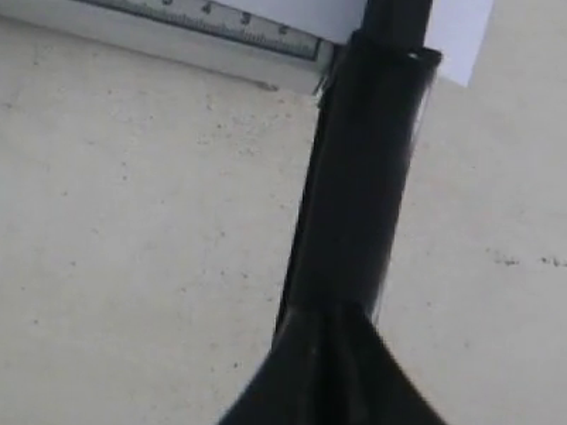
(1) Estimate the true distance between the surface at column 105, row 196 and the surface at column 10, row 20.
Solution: 6.0 cm
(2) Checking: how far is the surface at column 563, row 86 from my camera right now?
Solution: 21.9 cm
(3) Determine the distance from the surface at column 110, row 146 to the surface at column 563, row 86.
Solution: 14.4 cm
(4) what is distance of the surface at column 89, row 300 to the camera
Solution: 21.6 cm
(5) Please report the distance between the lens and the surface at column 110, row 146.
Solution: 21.6 cm
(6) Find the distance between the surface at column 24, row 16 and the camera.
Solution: 19.8 cm
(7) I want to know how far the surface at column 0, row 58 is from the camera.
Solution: 21.5 cm
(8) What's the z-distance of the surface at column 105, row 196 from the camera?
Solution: 21.6 cm
